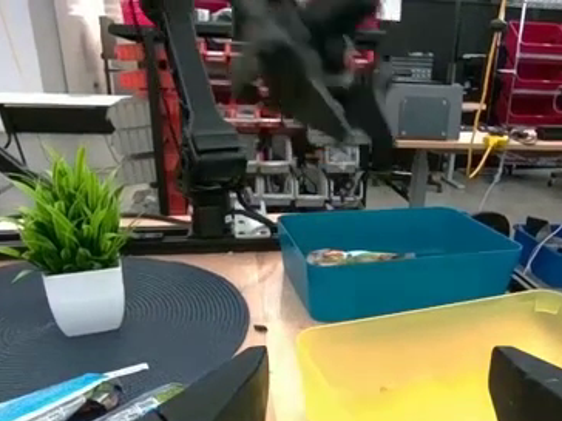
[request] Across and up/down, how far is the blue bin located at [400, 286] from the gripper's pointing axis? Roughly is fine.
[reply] right: 58 millimeters, down: 131 millimeters
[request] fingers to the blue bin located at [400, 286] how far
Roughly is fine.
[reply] roughly 410 millimeters
